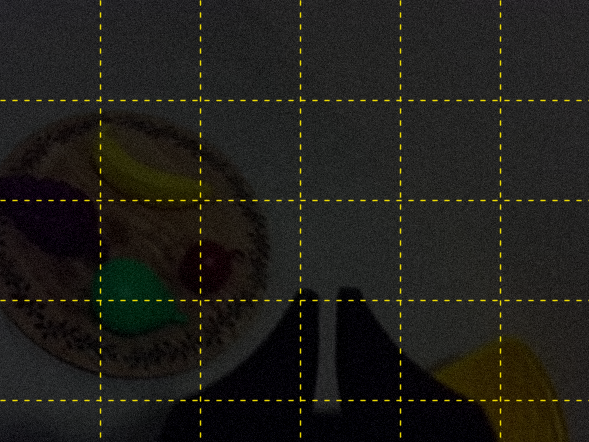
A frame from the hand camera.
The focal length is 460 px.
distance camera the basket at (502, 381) 0.483 m
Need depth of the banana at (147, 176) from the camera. 0.443 m
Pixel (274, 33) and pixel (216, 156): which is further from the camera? pixel (274, 33)
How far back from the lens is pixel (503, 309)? 0.590 m
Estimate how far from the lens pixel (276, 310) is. 0.468 m
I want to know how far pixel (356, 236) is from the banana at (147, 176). 0.273 m
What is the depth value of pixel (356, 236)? 0.578 m
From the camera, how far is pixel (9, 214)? 0.365 m
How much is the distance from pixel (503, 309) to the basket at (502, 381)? 0.136 m
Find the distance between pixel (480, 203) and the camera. 0.590 m
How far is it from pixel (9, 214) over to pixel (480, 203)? 0.565 m
